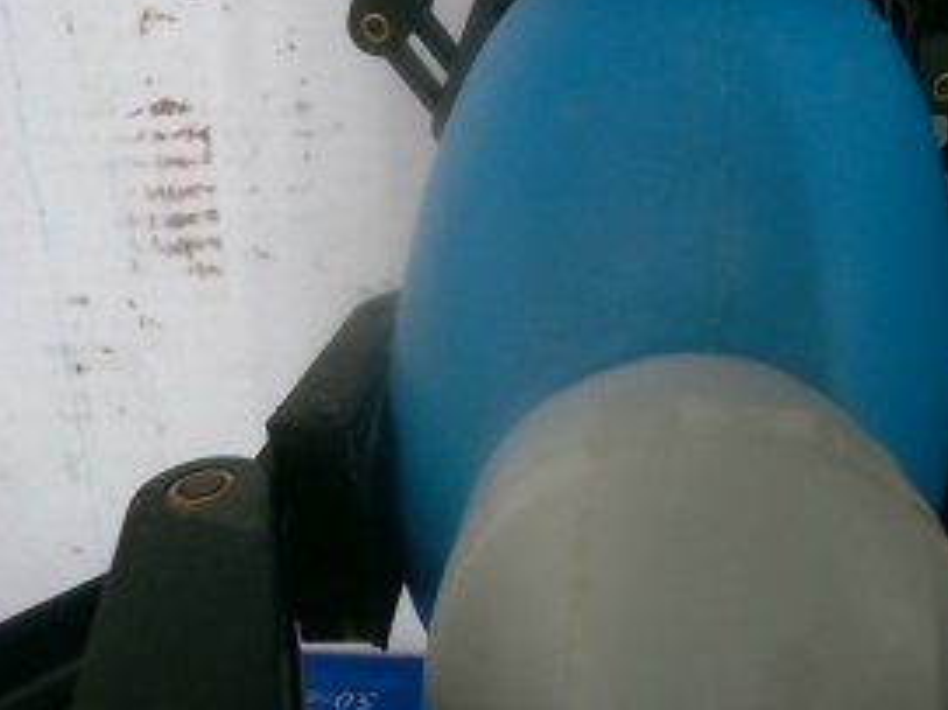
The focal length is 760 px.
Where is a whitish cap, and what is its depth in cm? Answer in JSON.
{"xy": [711, 554], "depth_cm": 4.8}
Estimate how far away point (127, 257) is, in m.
0.327
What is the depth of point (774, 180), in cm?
6.5
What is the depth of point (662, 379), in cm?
5.7
